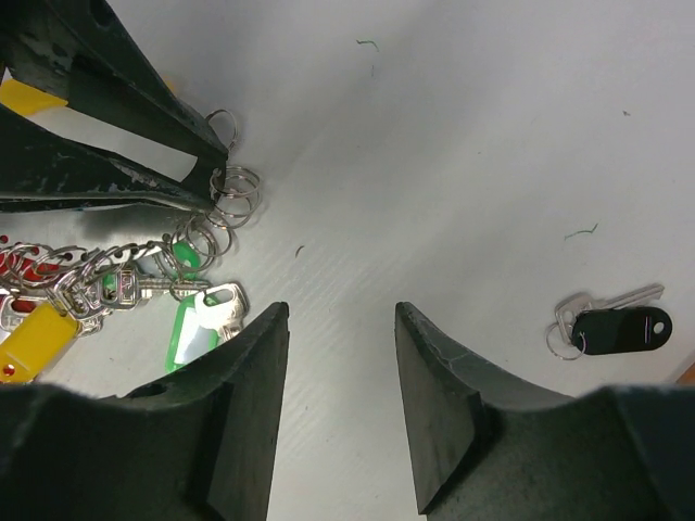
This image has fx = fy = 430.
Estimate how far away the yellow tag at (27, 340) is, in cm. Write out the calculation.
Actual span ≈ 2.2 cm
Edge pixels: (16, 329), (49, 362)
Span in the image = √((49 - 16)² + (362 - 329)²) = 47 px
Distance = focal length × actual span / span in the image = 430 × 2.2 / 47 = 20.1 cm
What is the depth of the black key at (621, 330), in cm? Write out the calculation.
Actual span ≈ 4.8 cm
Edge pixels: (573, 334), (671, 327)
Span in the image = √((671 - 573)² + (334 - 327)²) = 98 px
Distance = focal length × actual span / span in the image = 430 × 4.8 / 98 = 21.1 cm
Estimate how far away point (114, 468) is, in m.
0.042
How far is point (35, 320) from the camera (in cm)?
20.4
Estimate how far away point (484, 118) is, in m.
0.198
